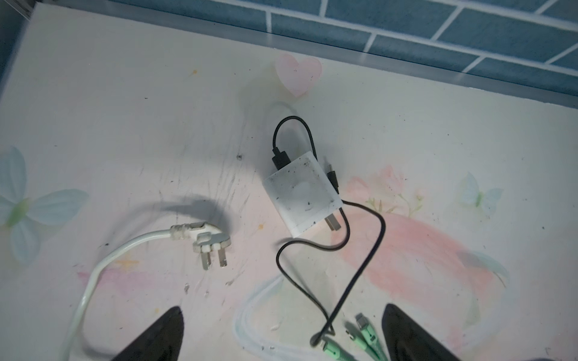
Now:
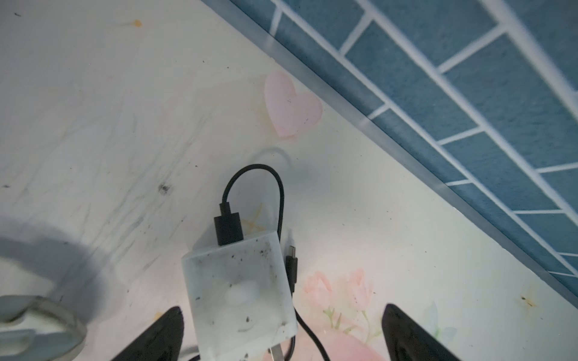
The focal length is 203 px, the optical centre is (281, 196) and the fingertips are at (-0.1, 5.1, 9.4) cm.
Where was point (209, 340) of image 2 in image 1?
[290, 218]
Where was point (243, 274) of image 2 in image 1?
[298, 179]
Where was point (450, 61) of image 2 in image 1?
out of view
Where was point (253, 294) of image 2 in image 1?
[308, 189]
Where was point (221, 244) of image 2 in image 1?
[279, 168]
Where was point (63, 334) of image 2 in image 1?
[221, 234]
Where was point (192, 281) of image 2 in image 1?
[271, 190]
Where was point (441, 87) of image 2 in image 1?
out of view
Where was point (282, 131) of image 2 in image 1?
[297, 92]
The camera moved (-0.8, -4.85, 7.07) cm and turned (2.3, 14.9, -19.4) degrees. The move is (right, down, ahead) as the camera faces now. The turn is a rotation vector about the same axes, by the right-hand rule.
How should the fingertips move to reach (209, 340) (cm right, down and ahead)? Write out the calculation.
Same point in image 1: (290, 218)
Lens distortion: small
With the camera's turn undone = (290, 218) rotated by (-2.3, -14.9, 19.4) degrees = (228, 220)
Disparity in y = 220 − 340 = -120 px
Pixels from centre = 220 − 196 = 24 px
Depth = (focal length × move down − pixels from centre × move ahead) ÷ disparity = (203 × (-4.85) − 24 × 7.07) ÷ (-120) = (-984.55 − 169.68) ÷ (-120) = -1154.23 ÷ (-120) = 9.6 cm
Right of the camera ≈ -3.4 cm
Down from the camera ≈ 6.4 cm
From the fingertips = (right, down, depth) − fingertips = (-3.4, 6.4, 9.6) − (-0.1, 5.1, 9.4) = (-3.3, 1.3, 0.2) cm
If I closed now, would that point be between the fingertips? maybe
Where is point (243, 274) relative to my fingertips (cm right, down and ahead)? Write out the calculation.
Same point in image 1: (298, 179)
Lens distortion: small, but non-square pixels can throw off triangulation
Estimated depth ≈ 11.4 cm
Right of the camera ≈ -2.1 cm
Down from the camera ≈ 4.0 cm
From the fingertips = (right, down, depth) − fingertips = (-2.1, 4.0, 11.4) − (-0.1, 5.1, 9.4) = (-2.0, -1.1, 2.0) cm
If I closed now, would that point be between the fingertips? no
